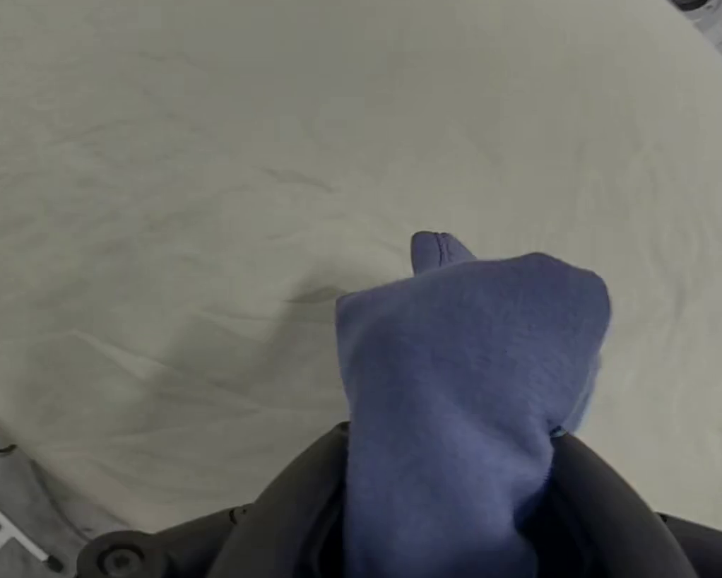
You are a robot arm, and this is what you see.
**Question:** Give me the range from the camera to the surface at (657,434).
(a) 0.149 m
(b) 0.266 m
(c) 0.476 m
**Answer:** (b) 0.266 m

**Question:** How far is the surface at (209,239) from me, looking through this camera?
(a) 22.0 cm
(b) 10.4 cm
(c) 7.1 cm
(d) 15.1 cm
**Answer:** (a) 22.0 cm

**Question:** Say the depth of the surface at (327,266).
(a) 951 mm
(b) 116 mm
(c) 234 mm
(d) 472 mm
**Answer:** (c) 234 mm

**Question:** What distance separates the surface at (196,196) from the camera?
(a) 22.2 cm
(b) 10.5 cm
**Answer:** (a) 22.2 cm

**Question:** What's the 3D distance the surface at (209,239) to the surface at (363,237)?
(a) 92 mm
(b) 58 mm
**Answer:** (a) 92 mm

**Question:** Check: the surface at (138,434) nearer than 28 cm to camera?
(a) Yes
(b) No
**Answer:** (a) Yes

